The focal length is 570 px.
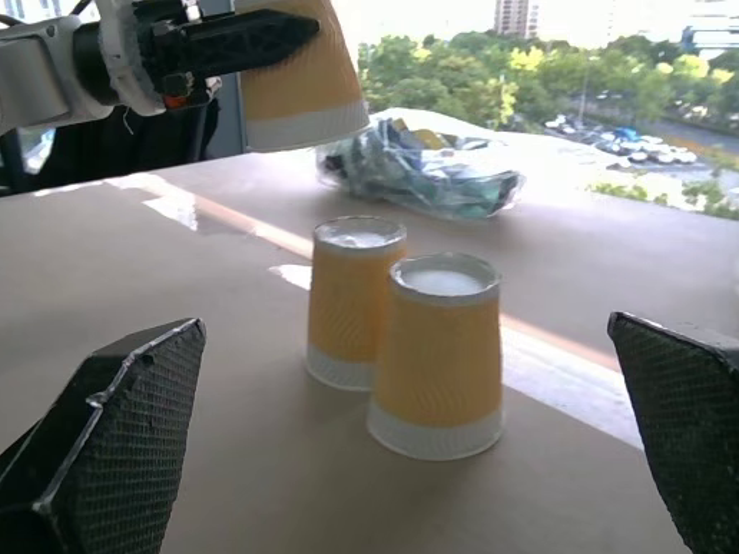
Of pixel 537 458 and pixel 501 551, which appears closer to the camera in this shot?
pixel 501 551

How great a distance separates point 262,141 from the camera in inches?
13.82

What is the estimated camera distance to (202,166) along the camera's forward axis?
2.644 ft

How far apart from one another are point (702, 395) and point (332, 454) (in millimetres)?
228

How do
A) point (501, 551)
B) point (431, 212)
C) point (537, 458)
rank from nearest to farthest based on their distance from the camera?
point (501, 551) < point (537, 458) < point (431, 212)

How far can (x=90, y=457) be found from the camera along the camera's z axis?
0.062 metres

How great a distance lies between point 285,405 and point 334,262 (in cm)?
8.5

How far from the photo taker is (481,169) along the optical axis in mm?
595

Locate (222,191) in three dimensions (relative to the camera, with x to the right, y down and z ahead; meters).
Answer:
(-0.184, -0.108, 0.703)

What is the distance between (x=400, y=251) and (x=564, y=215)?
1.251ft

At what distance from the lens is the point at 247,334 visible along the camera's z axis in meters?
0.385

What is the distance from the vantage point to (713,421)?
0.241 ft

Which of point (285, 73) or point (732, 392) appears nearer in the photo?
point (732, 392)

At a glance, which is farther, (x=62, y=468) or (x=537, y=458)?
(x=537, y=458)

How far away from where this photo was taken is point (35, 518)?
56 mm

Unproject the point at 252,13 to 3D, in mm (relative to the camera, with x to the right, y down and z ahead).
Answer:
(-66, -150, 316)

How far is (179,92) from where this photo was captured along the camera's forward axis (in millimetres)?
327

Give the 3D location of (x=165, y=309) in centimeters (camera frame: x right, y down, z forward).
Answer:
(-14.9, 2.4, 40.9)

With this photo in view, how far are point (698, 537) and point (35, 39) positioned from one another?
1.221ft

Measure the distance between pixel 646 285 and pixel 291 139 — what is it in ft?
1.031

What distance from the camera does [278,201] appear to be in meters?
0.668

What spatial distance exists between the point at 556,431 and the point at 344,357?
0.400 feet

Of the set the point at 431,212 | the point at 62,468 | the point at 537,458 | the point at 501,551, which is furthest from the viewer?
the point at 431,212
